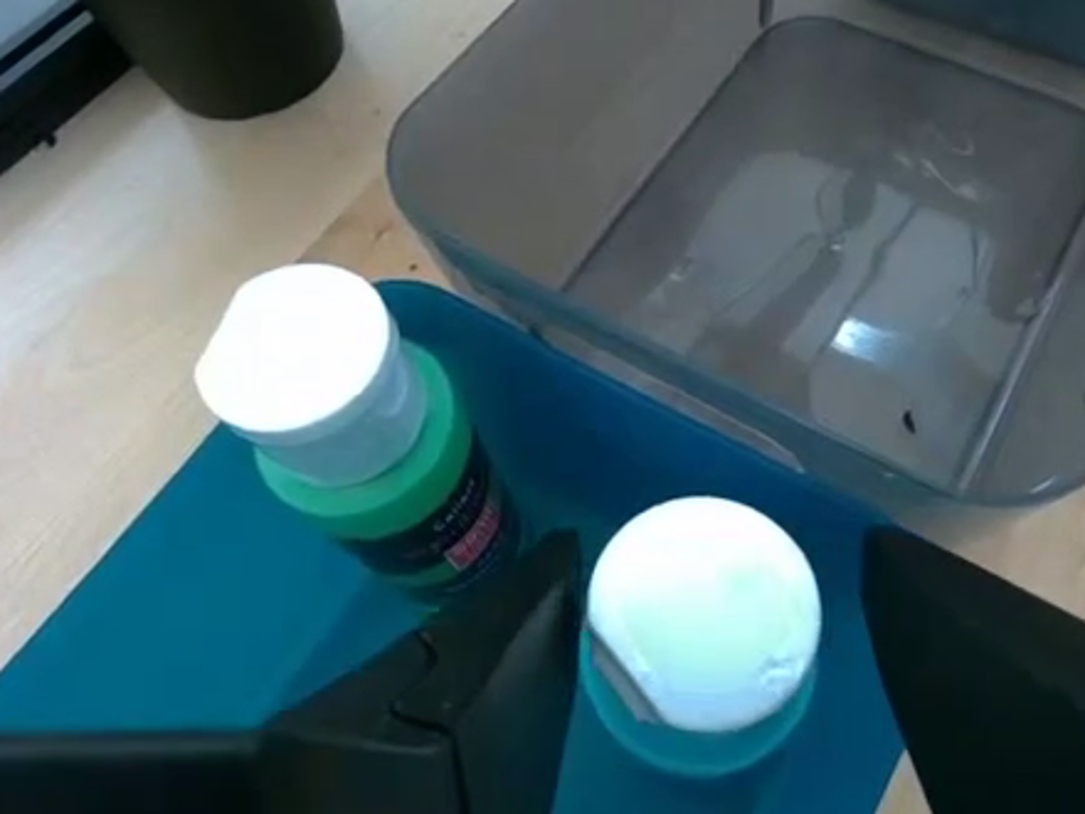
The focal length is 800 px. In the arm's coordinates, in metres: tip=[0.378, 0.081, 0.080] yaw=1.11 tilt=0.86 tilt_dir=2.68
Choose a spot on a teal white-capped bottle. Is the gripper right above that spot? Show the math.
Teal white-capped bottle: pixel (696, 625)
Where the gripper would land: (716, 551)
Offset right in the image: about -0.004 m
Offset up in the image: about -0.014 m
Image right, in the arm's axes = (cos(yaw), sin(yaw)) = (cos(1.11), sin(1.11)) = (0.445, 0.896)
Image up, in the arm's axes = (-sin(yaw), cos(yaw)) = (-0.896, 0.445)
Move = offset right * image right + offset up * image up = -0.004 * (0.445, 0.896) + (-0.014) * (-0.896, 0.445) = (0.011, -0.010) m
Target = tip + move = (0.378, 0.081) + (0.011, -0.010) = (0.389, 0.071) m
Distance to move = sqrt(0.011^2 + (-0.010)^2) = 0.015 m
Lined up (within 0.02 m)? 0.015 < 0.02, so yes
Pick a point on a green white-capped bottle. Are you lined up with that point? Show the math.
Green white-capped bottle: pixel (331, 418)
Where the gripper would land: (716, 551)
Offset right in the image: about -0.050 m
Offset up in the image: about 0.014 m
Image right, in the arm's axes = (cos(yaw), sin(yaw)) = (cos(1.11), sin(1.11)) = (0.445, 0.896)
Image up, in the arm's axes = (-sin(yaw), cos(yaw)) = (-0.896, 0.445)
Move = offset right * image right + offset up * image up = -0.050 * (0.445, 0.896) + 0.014 * (-0.896, 0.445) = (-0.035, -0.039) m
Target = tip + move = (0.378, 0.081) + (-0.035, -0.039) = (0.343, 0.042) m
Distance to move = sqrt((-0.035)^2 + (-0.039)^2) = 0.052 m
Lined up (within 0.02 m)? 0.052 >= 0.02, so no
